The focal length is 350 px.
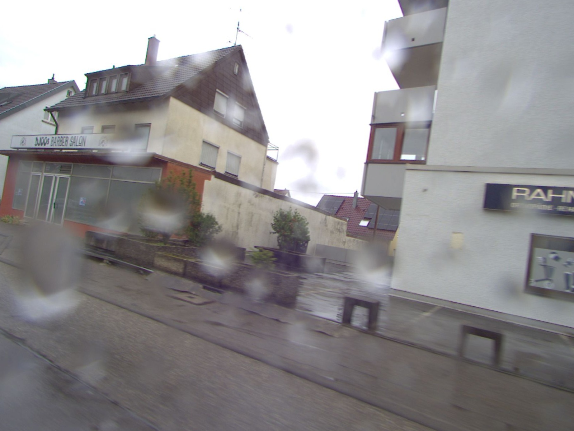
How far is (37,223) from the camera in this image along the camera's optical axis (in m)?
14.7

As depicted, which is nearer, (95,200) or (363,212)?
(95,200)

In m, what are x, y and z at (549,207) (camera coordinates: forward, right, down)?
(8.29, 5.95, -0.17)

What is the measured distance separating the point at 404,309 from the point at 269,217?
9347 mm

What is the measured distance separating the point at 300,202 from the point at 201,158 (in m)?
6.08

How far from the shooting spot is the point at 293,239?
15788mm

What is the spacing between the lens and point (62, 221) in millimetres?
15054

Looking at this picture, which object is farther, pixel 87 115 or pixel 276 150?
pixel 276 150

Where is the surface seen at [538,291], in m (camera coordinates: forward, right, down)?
(8.42, 5.83, 1.71)

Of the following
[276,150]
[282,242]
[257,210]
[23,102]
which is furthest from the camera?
[23,102]

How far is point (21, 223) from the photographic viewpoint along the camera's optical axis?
1539 cm

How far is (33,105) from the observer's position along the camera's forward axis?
85.1ft

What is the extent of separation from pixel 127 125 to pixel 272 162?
29.7ft

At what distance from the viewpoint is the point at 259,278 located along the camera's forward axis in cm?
661

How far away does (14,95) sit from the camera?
90.8ft

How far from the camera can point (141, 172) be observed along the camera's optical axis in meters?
12.8

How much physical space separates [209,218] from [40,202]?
919 centimetres

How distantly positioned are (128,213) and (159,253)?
5531 mm

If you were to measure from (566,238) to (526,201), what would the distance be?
1.14 metres

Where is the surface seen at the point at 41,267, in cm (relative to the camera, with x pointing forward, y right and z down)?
(732, -522, 107)

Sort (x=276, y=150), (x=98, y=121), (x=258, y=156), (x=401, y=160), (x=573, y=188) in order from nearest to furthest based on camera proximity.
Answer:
1. (x=573, y=188)
2. (x=401, y=160)
3. (x=98, y=121)
4. (x=258, y=156)
5. (x=276, y=150)

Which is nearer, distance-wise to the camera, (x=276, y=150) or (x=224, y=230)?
(x=224, y=230)

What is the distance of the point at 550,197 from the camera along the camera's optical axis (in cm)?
832
